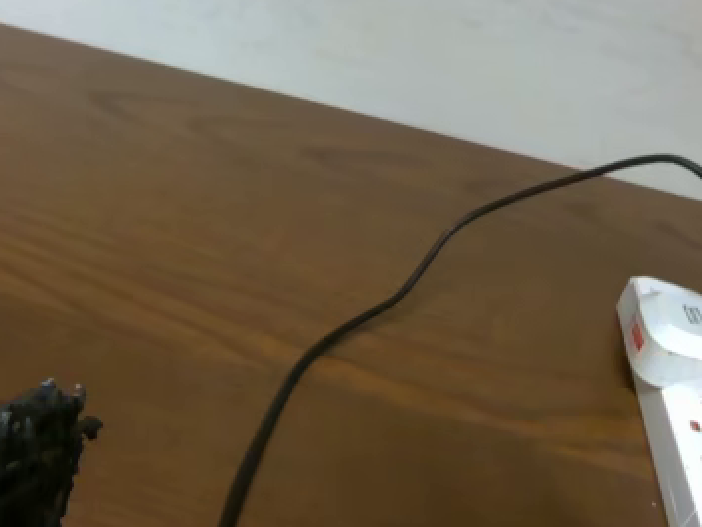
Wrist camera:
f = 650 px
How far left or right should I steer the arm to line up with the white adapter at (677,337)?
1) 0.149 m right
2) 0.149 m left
1

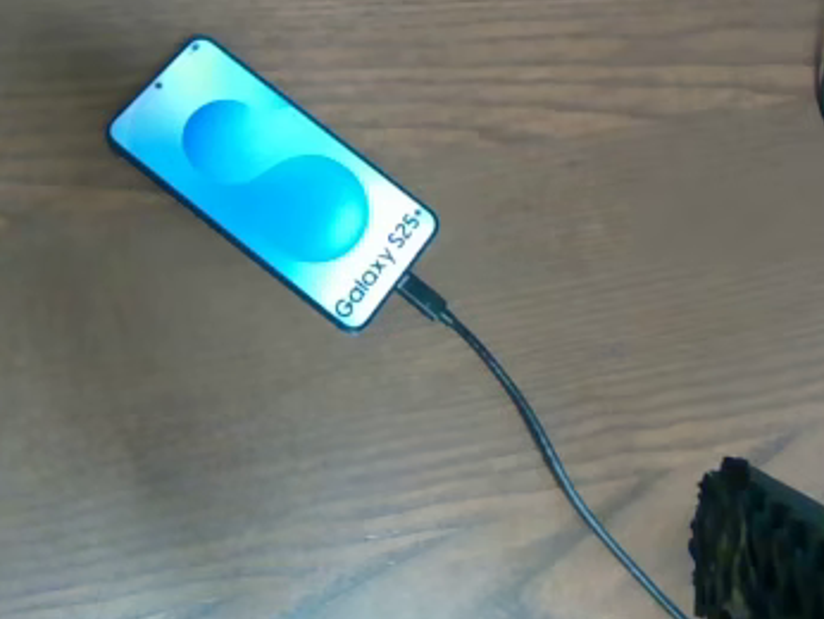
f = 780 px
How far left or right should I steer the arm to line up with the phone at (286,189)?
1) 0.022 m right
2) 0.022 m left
2

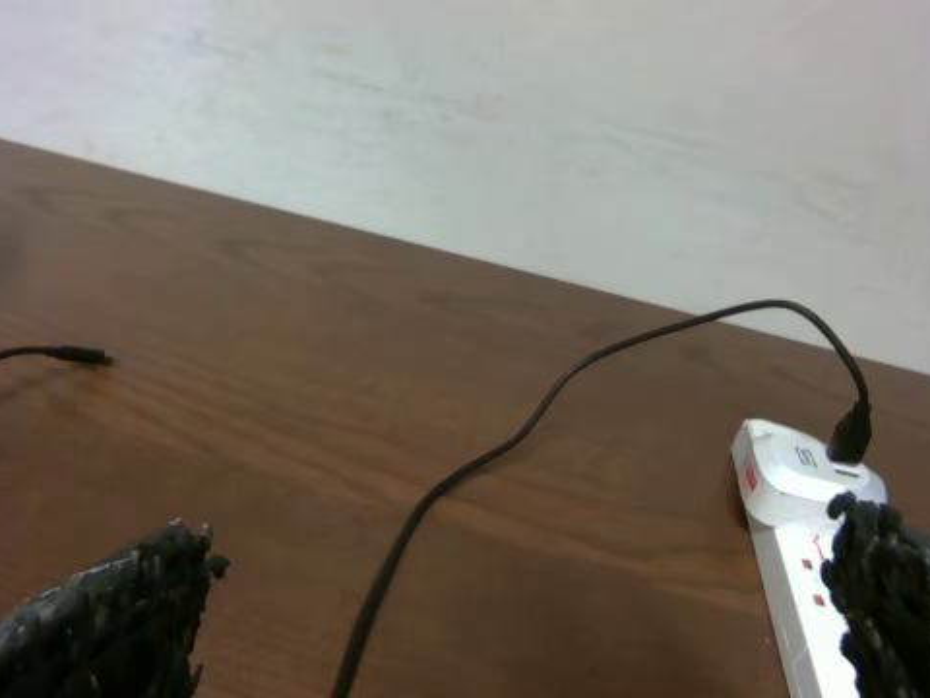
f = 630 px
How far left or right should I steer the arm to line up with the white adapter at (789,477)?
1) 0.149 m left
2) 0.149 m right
2

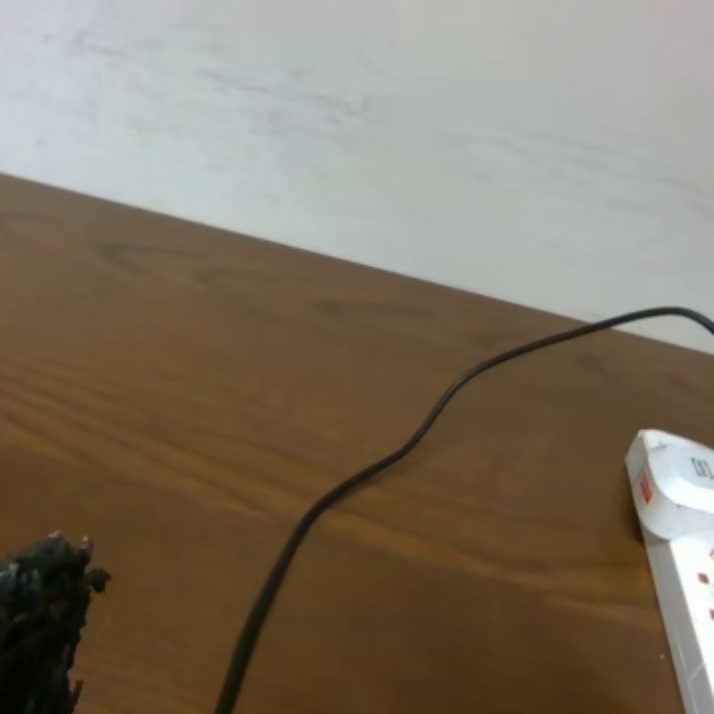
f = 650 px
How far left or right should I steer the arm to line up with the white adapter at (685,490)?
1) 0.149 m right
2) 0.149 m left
1

